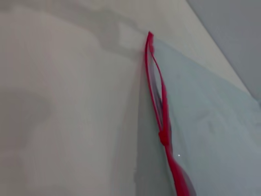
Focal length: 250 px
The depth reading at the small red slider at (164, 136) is twenty-eight centimetres.
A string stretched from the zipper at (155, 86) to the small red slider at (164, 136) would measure eight centimetres.
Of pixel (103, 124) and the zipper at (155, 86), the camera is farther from the zipper at (155, 86).
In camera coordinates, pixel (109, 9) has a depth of thirty-eight centimetres.
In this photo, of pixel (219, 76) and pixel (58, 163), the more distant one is pixel (219, 76).
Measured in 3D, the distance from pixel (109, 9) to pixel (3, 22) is sixteen centimetres.
